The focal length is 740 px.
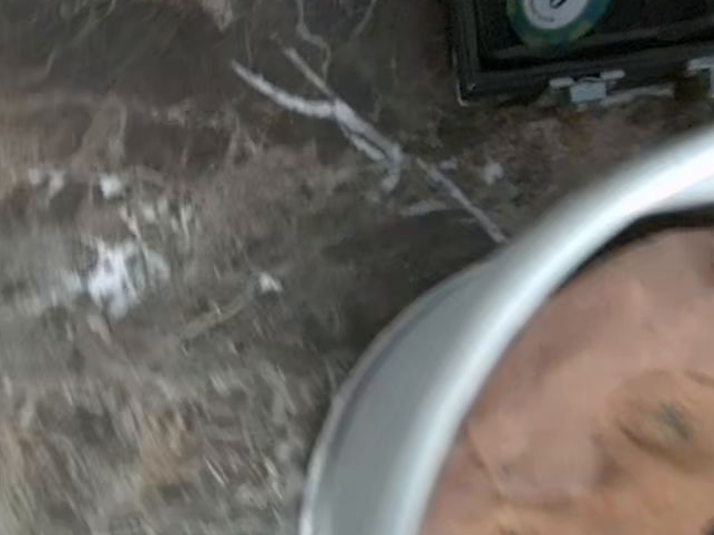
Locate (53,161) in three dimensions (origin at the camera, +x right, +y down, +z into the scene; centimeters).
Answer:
(-12.6, -4.0, 30.5)

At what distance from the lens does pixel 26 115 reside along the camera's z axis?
0.306 meters

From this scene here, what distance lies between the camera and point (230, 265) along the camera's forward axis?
304 mm

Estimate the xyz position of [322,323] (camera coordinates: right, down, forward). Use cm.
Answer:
(-1.5, 2.2, 30.3)

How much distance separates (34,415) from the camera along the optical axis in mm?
290

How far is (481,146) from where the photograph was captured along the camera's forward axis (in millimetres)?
316

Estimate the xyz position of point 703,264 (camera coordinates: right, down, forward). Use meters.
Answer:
(0.083, 0.000, 0.190)

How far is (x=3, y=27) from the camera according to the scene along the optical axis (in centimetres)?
31.1

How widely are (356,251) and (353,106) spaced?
0.056 metres

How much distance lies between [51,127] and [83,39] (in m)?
0.037

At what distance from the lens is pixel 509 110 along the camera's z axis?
31.9 cm

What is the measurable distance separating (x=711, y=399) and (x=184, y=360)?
0.628ft

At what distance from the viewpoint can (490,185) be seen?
0.315m

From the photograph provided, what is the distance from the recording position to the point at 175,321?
0.981ft

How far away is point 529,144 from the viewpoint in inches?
12.51

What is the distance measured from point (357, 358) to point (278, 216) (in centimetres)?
6.3
